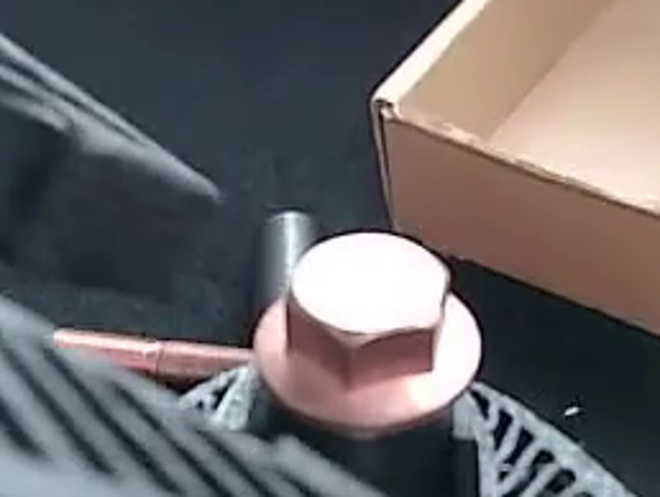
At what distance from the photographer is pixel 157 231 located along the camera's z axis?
11.7cm

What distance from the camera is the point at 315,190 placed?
31.4cm

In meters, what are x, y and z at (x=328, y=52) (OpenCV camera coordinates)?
(0.000, -0.061, 0.359)

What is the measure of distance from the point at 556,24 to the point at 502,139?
0.04 m

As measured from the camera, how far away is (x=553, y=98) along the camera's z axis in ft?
1.08

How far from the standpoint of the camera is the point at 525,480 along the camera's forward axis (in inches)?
4.30

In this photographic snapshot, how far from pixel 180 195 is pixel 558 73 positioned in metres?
0.24

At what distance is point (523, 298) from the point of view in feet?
0.96

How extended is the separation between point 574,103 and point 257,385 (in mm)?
224

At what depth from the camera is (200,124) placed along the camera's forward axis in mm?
340

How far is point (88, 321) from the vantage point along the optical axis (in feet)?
0.95

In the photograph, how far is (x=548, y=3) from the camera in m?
0.32

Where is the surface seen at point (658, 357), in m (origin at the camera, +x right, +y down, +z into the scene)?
(0.078, 0.026, 0.275)

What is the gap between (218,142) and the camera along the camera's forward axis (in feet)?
1.09

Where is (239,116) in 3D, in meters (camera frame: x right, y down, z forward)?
(-0.027, -0.039, 0.341)

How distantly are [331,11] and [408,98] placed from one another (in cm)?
11.7

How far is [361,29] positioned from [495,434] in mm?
264
